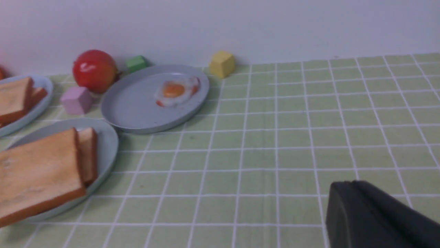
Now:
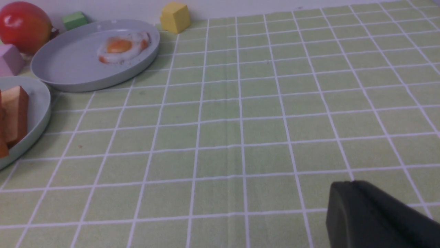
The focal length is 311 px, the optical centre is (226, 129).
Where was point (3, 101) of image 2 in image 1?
[79, 141]
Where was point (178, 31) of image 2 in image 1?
[224, 76]
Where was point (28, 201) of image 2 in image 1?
[100, 233]
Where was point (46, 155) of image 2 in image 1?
[114, 191]
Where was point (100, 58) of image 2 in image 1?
[157, 101]
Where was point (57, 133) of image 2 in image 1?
[122, 171]
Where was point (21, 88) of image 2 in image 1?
[93, 129]
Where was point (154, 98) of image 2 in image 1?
[202, 143]
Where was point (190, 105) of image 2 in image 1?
[233, 153]
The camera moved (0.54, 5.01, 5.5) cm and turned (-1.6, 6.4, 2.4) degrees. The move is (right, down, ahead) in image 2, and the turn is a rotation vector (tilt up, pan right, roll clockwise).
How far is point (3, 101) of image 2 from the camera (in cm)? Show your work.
Match in image 1: (79, 141)
Lens distortion: small
Corrected for the turn = (79, 141) rotated by (1.6, -6.4, -2.4) degrees = (35, 140)
Disparity in y = 140 - 101 = 39 px
Pixels from centre = 140 - 129 = 11 px
Depth = (focal length * move down - pixels from centre * move ahead) / disparity = (311 * 5.01 - 11 * 5.5) / 39 = (1558.11 - 60.5) / 39 = 1497.61 / 39 = 38.4 cm
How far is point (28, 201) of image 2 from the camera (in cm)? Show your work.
Match in image 1: (100, 233)
Lens distortion: small
Corrected for the turn = (100, 233) rotated by (1.6, -6.4, -2.4) degrees = (64, 235)
Disparity in x = 64 - 28 = 36 px
Pixels from centre = 64 - 226 = -162 px
Depth = (focal length * move right - pixels from centre * move ahead) / disparity = (311 * 0.54 - (-162) * 5.5) / 36 = (167.94 - (-891)) / 36 = 1058.94 / 36 = 29.4 cm
